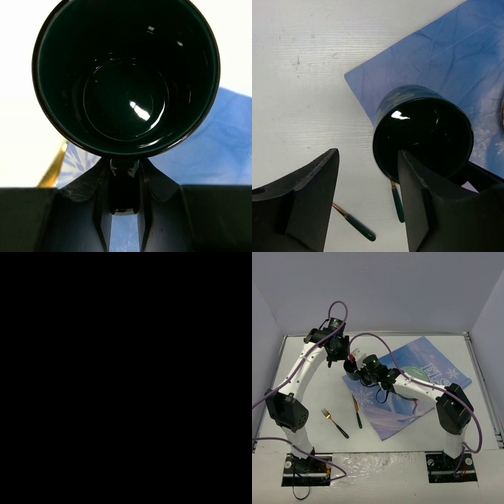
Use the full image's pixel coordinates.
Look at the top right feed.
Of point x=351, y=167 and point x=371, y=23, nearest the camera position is point x=371, y=23.
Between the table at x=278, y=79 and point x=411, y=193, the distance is 31 cm.
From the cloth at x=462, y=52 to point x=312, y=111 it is 26 cm.
